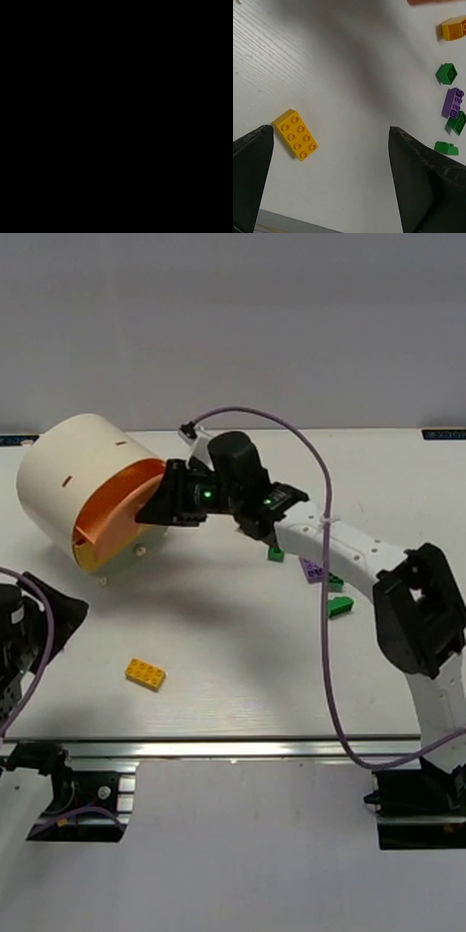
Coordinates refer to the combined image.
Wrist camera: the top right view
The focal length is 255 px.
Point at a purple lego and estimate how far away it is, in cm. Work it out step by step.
Pixel: (453, 101)
Edge pixels: (449, 118), (457, 88)
Apparent span = √((457 - 449)² + (118 - 88)²) = 31 px
True span ≈ 6.6 cm
Depth = focal length · true span / apparent span = 255 · 6.6 / 31 = 54.3 cm
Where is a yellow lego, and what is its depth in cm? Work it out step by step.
Pixel: (295, 133)
Edge pixels: (282, 114), (309, 154)
Apparent span = √((309 - 282)² + (154 - 114)²) = 48 px
True span ≈ 6.6 cm
Depth = focal length · true span / apparent span = 255 · 6.6 / 48 = 35.1 cm
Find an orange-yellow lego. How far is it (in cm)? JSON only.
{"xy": [455, 27], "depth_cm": 47.8}
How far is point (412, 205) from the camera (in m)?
0.100
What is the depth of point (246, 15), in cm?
29.0
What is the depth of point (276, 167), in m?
0.340
